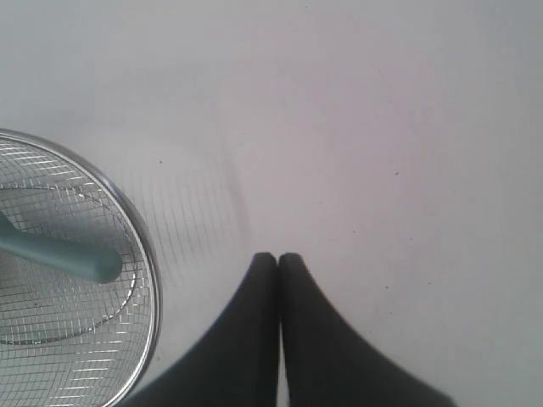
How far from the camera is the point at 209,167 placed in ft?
0.926

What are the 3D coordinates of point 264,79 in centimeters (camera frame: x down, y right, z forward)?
(-6.8, -0.4, 26.7)

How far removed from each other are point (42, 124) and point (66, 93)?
0.096ft

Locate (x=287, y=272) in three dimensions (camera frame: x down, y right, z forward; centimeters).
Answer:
(2.1, 0.4, 10.3)

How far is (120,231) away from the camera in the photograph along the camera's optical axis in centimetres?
29.7

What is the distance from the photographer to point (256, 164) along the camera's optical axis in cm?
27.6

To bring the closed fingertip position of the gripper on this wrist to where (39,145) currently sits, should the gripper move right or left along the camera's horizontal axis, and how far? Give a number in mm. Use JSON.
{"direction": "left", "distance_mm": 126}

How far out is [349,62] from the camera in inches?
10.09

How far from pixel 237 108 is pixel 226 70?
2.5 centimetres

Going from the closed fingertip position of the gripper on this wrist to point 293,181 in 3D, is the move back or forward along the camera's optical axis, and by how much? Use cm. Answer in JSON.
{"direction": "forward", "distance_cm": 15.3}

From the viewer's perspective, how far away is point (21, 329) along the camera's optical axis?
0.327 metres

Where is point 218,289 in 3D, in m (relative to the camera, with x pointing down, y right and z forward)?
(0.073, -0.037, 0.295)

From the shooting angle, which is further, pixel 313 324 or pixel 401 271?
pixel 401 271

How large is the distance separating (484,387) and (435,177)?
0.140 metres

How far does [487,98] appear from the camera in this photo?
0.246 meters

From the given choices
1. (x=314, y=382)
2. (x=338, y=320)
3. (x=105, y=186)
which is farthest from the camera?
(x=105, y=186)

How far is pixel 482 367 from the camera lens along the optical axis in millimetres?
269

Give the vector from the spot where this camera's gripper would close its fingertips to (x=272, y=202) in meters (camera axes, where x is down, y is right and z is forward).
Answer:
(-0.023, 0.000, 0.158)

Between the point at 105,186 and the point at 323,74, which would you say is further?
the point at 323,74

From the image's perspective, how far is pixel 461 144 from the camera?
0.252m

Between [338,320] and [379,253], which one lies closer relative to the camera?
[338,320]

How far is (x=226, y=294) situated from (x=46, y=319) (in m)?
0.145

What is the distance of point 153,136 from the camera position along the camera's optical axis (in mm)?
286

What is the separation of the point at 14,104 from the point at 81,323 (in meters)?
0.167

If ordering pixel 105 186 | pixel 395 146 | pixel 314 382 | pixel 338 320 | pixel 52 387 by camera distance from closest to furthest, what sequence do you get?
pixel 314 382
pixel 338 320
pixel 105 186
pixel 395 146
pixel 52 387

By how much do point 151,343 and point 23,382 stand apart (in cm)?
16.4

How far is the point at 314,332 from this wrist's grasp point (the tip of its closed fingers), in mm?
44
